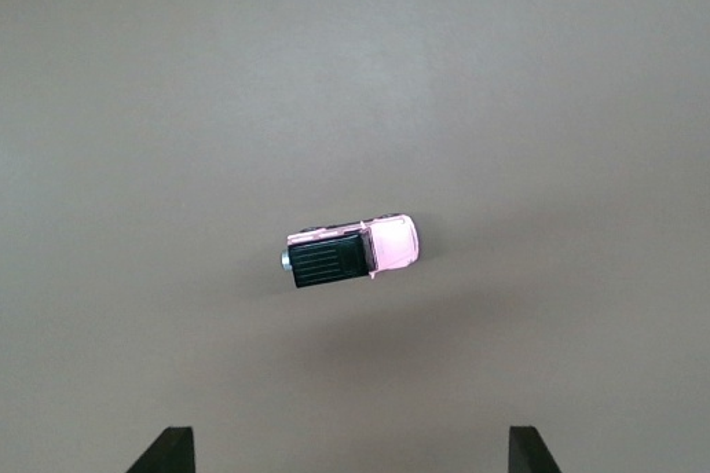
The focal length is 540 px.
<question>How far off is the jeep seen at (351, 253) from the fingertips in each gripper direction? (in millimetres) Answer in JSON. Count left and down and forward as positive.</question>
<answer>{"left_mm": 23, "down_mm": -14, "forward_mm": 338}</answer>
